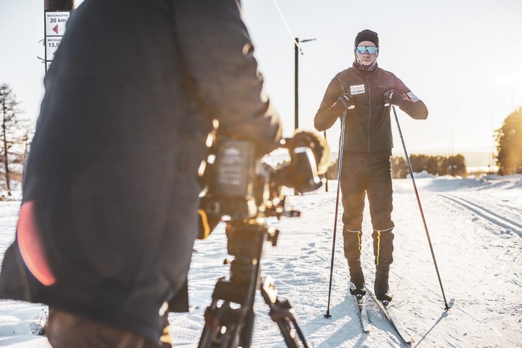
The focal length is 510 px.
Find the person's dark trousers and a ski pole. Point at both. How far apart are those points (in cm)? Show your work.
Person's dark trousers: pixel (379, 209), depth: about 340.2 cm
Ski pole: pixel (336, 209), depth: about 364.6 cm
Difference across the image: about 24.5 cm
Depth difference = 364.6 - 340.2 = 24.4 cm
Total distance = sqrt(difference across the image^2 + depth difference^2) = sqrt(24.5^2 + 24.4^2) = 34.6 cm
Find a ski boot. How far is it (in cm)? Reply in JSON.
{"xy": [383, 285], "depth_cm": 337.9}
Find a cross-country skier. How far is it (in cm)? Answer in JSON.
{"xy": [367, 154], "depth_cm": 346.2}
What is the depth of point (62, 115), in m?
1.653
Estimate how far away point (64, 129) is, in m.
1.646
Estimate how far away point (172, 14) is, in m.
1.712
